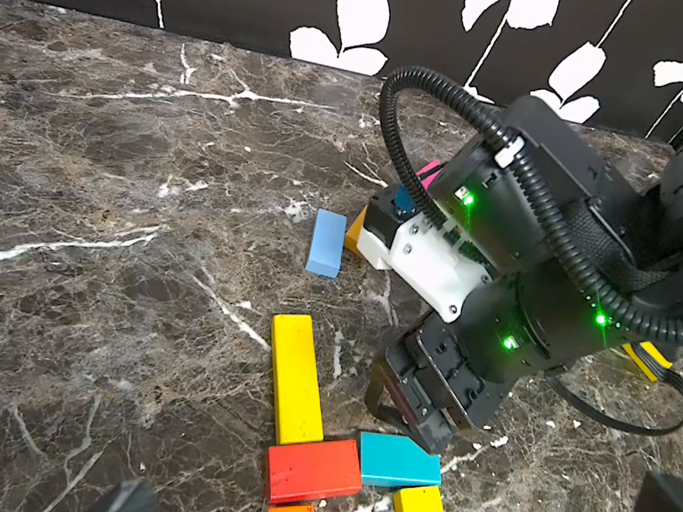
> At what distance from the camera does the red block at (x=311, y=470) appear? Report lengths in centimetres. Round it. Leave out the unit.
32
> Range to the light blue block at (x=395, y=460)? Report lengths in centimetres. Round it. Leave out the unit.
34
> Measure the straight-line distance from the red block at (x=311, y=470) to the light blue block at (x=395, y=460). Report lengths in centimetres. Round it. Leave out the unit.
6
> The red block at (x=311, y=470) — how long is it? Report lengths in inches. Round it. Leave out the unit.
2
